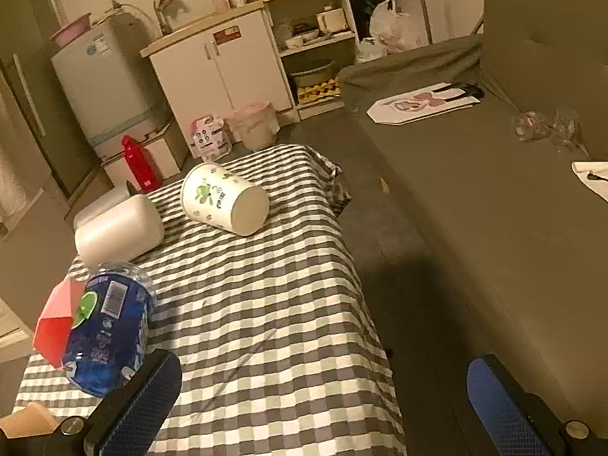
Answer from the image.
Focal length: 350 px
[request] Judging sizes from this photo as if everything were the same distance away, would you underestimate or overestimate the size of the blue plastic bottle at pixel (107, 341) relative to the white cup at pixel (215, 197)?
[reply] overestimate
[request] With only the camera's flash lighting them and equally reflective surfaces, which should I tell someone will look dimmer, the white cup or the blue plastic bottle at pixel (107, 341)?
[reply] the white cup
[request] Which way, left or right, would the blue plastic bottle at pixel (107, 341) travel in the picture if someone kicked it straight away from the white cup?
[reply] left
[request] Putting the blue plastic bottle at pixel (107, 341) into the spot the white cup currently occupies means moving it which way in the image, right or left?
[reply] right
